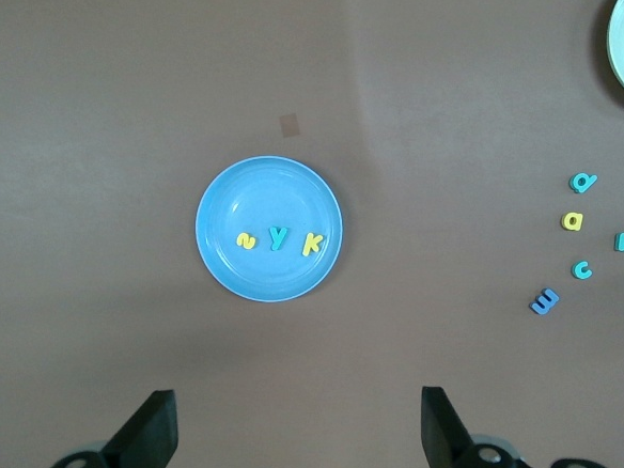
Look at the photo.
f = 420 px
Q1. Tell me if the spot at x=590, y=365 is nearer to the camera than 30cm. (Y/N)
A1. N

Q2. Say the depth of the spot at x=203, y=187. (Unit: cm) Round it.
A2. 59

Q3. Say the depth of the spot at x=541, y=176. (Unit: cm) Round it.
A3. 57

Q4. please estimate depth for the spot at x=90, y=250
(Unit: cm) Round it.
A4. 60

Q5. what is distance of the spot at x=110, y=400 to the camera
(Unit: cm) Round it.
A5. 62

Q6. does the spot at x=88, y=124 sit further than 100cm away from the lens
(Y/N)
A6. N

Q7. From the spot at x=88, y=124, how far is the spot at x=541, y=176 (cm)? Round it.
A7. 64

